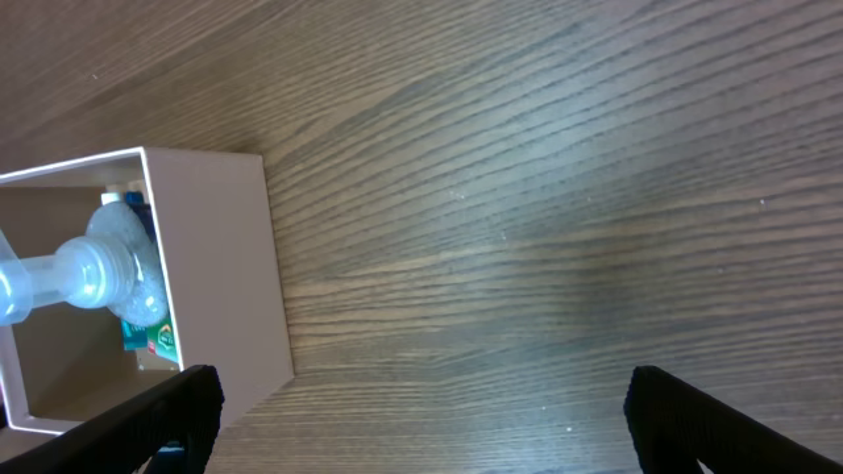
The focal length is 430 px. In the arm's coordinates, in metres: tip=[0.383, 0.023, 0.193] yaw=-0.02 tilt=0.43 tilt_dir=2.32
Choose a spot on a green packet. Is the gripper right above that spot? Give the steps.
Green packet: at (165, 350)
Spot straight below the gripper: (511, 252)
Gap right in the picture ≈ -0.280 m
Gap up in the picture ≈ -0.095 m
Picture right, in the arm's axes = (cos(yaw), sin(yaw)) = (cos(-0.02), sin(-0.02)) = (1.000, -0.020)
Picture up, in the arm's axes = (-sin(yaw), cos(yaw)) = (0.020, 1.000)
Move = gap right * picture right + gap up * picture up = -0.280 * (1.000, -0.020) + (-0.095) * (0.020, 1.000) = (-0.282, -0.089) m
Goal = tip + move = (0.383, 0.023) + (-0.282, -0.089) = (0.101, -0.066) m
Length of the move = sqrt((-0.282)^2 + (-0.089)^2) = 0.296 m
Lined up (within 0.02 m)? 0.296 >= 0.02, so no
